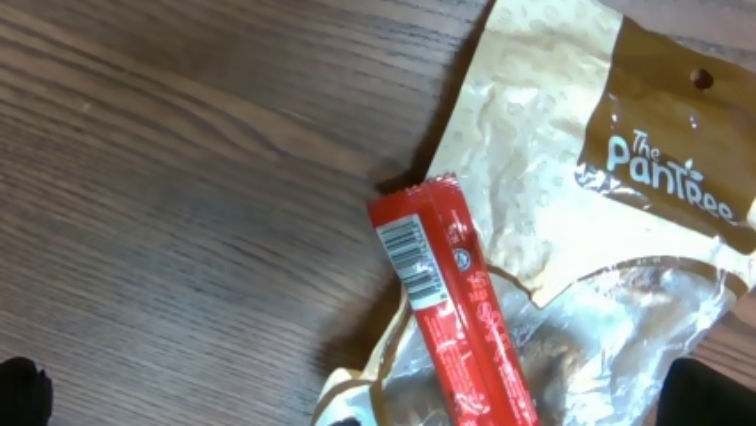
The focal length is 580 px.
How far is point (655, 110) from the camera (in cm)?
19.5
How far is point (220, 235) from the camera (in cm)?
22.5
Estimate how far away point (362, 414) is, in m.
0.215
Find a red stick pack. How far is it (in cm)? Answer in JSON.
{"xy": [467, 347], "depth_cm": 20.2}
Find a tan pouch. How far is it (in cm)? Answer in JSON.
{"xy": [627, 205], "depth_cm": 19.3}
